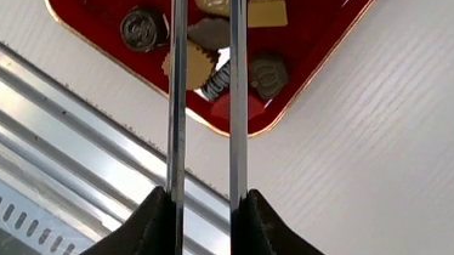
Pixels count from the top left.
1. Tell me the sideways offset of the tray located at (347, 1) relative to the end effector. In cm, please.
Estimate: 7.9 cm right.
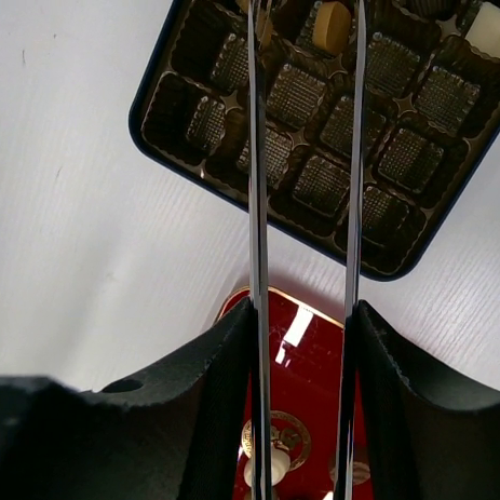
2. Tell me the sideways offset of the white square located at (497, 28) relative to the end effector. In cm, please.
Estimate: 10.4 cm right.
